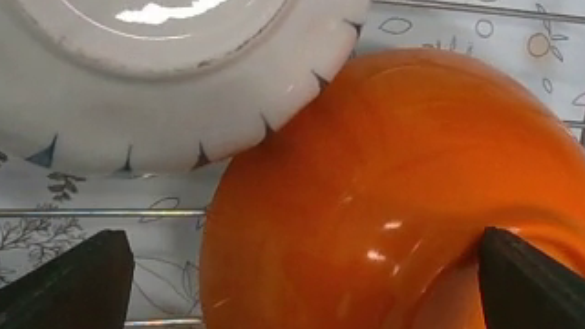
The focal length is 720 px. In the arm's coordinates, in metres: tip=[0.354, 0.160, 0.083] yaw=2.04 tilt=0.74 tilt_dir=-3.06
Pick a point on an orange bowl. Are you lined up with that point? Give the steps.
Orange bowl: at (339, 273)
Where the gripper would land if lowered straight down: (296, 240)
Gap right in the picture ≈ 0.007 m
Gap up in the picture ≈ -0.006 m
Picture right, in the arm's axes = (cos(yaw), sin(yaw)) = (cos(2.04), sin(2.04)) = (-0.452, 0.892)
Picture up, in the arm's axes = (-sin(yaw), cos(yaw)) = (-0.892, -0.452)
Move = gap right * picture right + gap up * picture up = 0.007 * (-0.452, 0.892) + (-0.006) * (-0.892, -0.452) = (0.002, 0.009) m
Goal = tip + move = (0.354, 0.160) + (0.002, 0.009) = (0.356, 0.169) m
Distance to move = sqrt(0.002^2 + 0.009^2) = 0.009 m
Lined up (within 0.02 m)? 0.009 < 0.02, so yes
